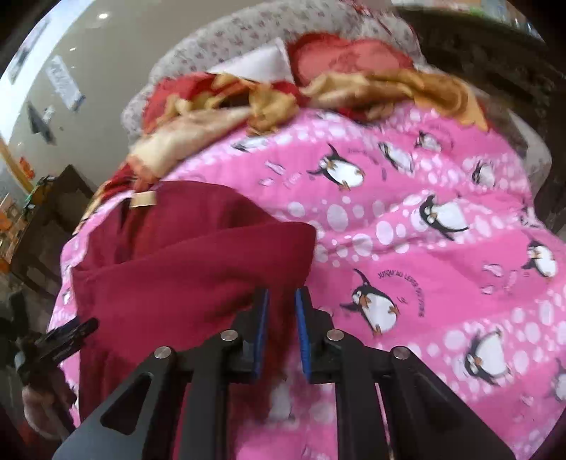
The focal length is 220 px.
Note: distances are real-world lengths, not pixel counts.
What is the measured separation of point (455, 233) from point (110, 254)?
40.0 cm

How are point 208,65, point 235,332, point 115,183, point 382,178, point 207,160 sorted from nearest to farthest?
point 235,332, point 382,178, point 207,160, point 115,183, point 208,65

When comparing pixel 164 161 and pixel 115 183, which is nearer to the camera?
pixel 164 161

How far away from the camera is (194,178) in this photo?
0.805ft

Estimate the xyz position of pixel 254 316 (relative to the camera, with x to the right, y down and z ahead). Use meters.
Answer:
(-0.012, 0.033, 0.088)

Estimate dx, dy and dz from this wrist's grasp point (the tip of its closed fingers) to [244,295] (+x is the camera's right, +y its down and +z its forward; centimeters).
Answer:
(-2.7, 0.2, 1.4)

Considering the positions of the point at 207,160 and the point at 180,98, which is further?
the point at 180,98

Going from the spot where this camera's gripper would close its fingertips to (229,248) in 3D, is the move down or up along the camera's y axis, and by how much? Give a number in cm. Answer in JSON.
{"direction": "up", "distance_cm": 2.9}

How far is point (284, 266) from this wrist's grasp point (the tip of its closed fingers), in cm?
2.4

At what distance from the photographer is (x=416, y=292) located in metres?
0.149

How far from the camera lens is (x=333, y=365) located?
0.066 meters

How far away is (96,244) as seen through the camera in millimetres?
255

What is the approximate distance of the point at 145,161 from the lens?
27.4cm

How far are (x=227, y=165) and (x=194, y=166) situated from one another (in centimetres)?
6.1

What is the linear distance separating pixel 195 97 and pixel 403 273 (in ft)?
1.617

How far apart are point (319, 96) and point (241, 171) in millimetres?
217

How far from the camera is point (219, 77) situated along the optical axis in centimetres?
36.9

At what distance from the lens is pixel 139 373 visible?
0.050 meters

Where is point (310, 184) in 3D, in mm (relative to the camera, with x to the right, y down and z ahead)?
(25, -51, 201)

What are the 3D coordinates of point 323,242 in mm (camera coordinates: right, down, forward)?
(35, 4, 192)

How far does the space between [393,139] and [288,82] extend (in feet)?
0.640

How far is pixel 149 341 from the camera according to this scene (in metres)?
0.151

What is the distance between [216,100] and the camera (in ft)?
1.019

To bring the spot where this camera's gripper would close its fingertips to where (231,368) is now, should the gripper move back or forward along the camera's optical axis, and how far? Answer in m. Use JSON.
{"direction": "back", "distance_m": 0.065}

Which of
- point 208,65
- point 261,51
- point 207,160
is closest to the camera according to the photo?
point 207,160

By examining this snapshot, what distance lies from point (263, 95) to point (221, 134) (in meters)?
0.088

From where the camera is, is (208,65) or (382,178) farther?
(208,65)
